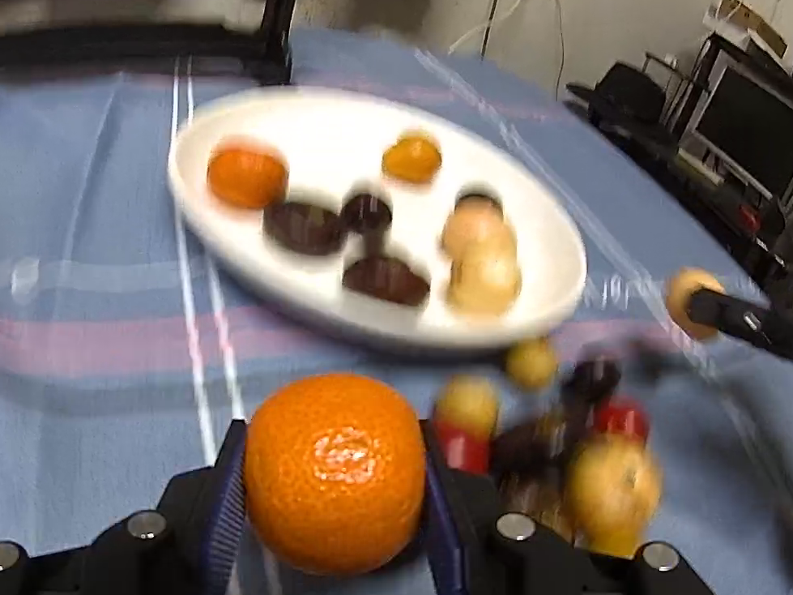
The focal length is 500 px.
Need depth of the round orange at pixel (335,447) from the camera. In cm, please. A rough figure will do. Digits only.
9
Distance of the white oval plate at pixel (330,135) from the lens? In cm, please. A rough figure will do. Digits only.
36
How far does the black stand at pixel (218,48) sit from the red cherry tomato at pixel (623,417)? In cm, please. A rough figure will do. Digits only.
43
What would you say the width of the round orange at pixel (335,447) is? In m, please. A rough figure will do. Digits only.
0.04
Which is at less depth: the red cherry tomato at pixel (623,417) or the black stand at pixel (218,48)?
red cherry tomato
